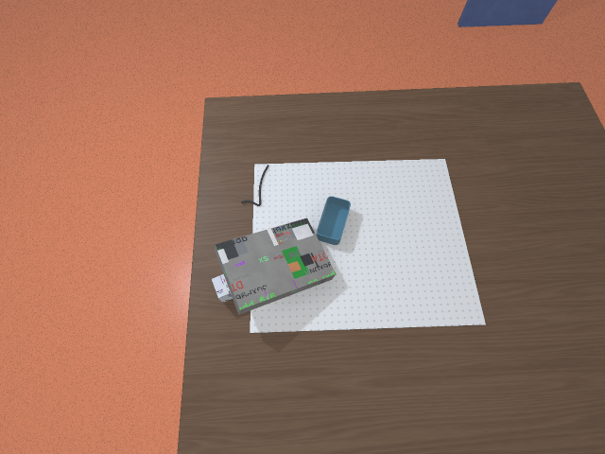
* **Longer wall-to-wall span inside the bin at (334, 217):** 3.9 inches
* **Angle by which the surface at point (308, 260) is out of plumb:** 76°
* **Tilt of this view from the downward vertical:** 25°
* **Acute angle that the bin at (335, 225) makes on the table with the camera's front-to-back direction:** 17°
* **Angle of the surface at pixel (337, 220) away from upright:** 90°
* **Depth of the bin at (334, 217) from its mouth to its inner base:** 1.2 inches
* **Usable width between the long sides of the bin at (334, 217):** 2.1 inches
